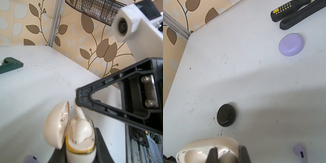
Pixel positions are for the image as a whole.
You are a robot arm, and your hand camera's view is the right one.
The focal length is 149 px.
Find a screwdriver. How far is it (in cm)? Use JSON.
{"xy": [290, 5], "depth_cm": 35.2}
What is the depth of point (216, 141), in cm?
10.9
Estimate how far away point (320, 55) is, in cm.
27.5
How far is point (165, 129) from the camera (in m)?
0.515
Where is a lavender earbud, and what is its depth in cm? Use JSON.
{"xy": [303, 155], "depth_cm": 21.3}
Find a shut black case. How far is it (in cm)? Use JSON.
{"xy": [226, 115], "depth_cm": 33.3}
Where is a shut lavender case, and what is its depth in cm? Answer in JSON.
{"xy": [291, 43], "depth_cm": 30.6}
